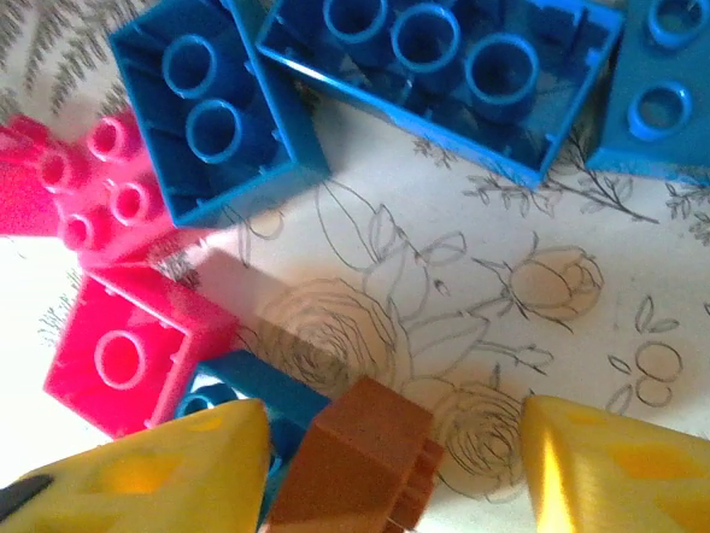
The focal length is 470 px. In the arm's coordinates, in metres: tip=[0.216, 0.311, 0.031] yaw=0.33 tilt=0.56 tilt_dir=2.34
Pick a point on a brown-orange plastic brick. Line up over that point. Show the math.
Brown-orange plastic brick: pixel (356, 462)
Going straight down, the gripper lands at: (395, 422)
Error right in the image ≈ -0.003 m
Error up in the image ≈ -0.003 m
Image right, in the arm's axes = (cos(yaw), sin(yaw)) = (cos(0.33), sin(0.33)) = (0.946, 0.324)
Image up, in the arm's axes = (-sin(yaw), cos(yaw)) = (-0.324, 0.946)
Move = error right × image right + error up × image up = -0.003 × (0.946, 0.324) + (-0.003) × (-0.324, 0.946) = (-0.002, -0.004) m
Target = tip + move = (0.216, 0.311) + (-0.002, -0.004) = (0.214, 0.307) m
Distance to move = √((-0.002)² + (-0.004)²) = 0.004 m
Lined up before the move (within 0.02 m)? 0.004 < 0.02, so yes
